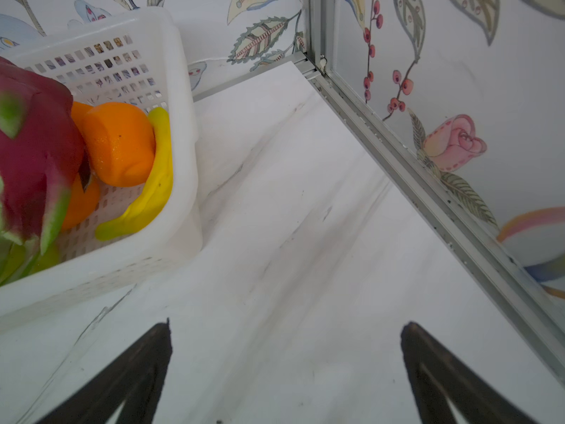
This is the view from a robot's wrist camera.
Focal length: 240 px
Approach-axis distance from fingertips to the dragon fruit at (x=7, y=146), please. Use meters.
0.083 m forward.

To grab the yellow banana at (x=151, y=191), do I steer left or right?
Left for the yellow banana at (x=151, y=191).

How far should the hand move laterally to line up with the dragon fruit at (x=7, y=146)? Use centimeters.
17.4 cm to the left, approximately.

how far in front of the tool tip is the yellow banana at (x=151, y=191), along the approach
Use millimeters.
Looks like 130 mm.

